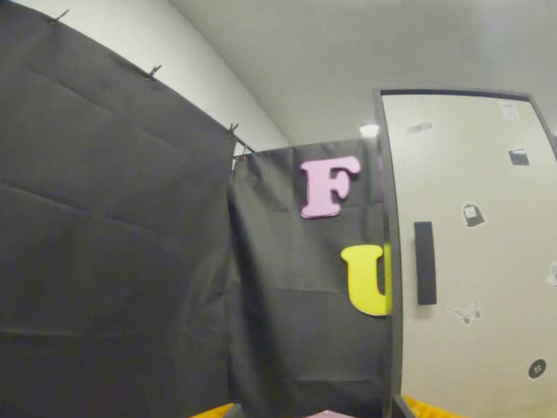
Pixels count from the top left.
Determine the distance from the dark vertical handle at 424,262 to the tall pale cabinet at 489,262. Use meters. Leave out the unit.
0.128
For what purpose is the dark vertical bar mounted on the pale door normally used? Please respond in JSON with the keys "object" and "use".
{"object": "door handle", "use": "pulling the door open or closed"}
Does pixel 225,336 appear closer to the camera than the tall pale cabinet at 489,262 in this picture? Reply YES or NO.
NO
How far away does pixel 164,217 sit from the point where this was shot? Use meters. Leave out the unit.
1.049
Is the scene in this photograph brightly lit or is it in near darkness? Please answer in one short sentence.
The scene is brightly lit.
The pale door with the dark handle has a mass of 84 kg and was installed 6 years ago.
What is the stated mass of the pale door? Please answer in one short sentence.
The stated mass of the pale door is 84 kg.
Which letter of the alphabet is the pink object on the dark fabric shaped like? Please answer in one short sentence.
The pink object is shaped like the letter F.
